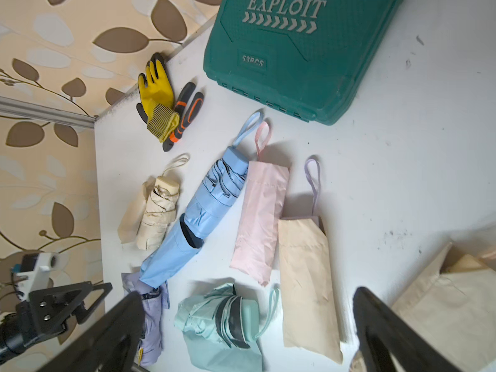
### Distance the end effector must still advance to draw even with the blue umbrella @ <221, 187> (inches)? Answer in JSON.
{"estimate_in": 10.0}

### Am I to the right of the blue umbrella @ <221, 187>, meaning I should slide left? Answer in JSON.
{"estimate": true}

